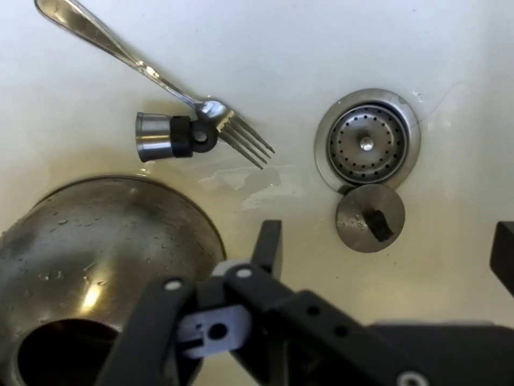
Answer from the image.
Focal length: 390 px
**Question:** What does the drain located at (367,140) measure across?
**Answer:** 10.8cm

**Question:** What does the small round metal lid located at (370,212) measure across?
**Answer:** 7.4cm

